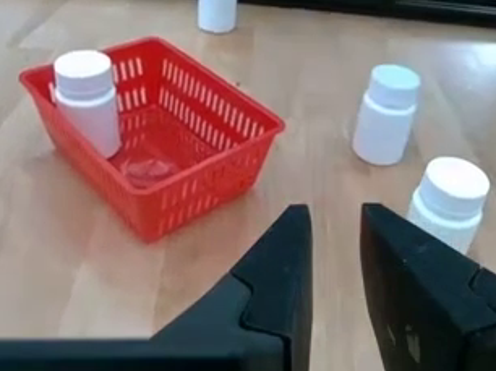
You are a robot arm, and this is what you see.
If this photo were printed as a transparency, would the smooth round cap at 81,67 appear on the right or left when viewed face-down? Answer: Right
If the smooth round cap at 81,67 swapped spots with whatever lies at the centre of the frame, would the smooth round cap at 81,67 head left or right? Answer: Right
